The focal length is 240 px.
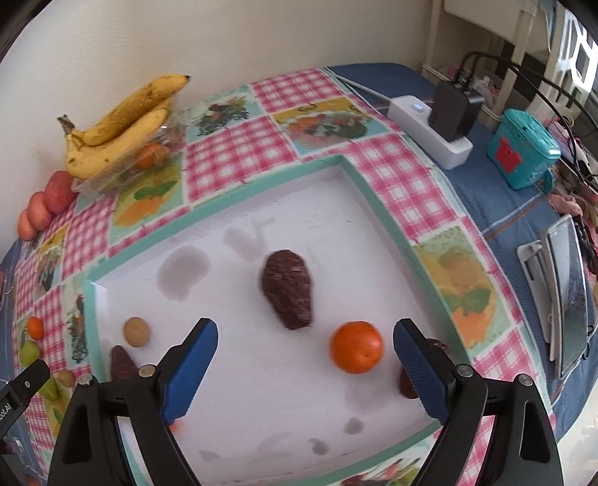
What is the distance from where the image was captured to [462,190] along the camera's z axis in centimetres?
21.0

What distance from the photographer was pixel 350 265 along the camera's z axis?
18.7 cm

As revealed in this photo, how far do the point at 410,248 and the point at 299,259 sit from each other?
0.080 meters

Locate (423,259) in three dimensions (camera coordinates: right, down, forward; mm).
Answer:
(106, 13, 187)

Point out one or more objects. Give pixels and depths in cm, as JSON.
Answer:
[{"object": "white tray", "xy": [367, 205], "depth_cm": 19.7}, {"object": "orange", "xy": [357, 346], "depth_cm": 13.4}, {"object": "dark avocado", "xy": [287, 294], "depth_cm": 15.5}, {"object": "kiwi", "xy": [136, 331], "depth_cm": 15.8}]

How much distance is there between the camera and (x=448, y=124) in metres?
0.200

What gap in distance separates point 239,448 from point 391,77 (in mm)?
549

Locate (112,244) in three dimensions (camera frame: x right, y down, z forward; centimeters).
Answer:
(-22.0, -0.2, 22.2)

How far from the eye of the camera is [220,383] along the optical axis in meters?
0.155

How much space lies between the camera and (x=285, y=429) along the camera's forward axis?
13.6cm

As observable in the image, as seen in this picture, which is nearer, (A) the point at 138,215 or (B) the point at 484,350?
(B) the point at 484,350

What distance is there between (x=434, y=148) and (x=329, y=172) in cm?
13.6

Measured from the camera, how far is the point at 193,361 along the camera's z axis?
0.262 feet

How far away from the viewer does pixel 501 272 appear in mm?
171

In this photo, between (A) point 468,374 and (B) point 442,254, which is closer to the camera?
(A) point 468,374

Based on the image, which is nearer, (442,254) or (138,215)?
(442,254)

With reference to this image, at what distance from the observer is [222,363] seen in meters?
0.161

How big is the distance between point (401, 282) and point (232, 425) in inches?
6.82
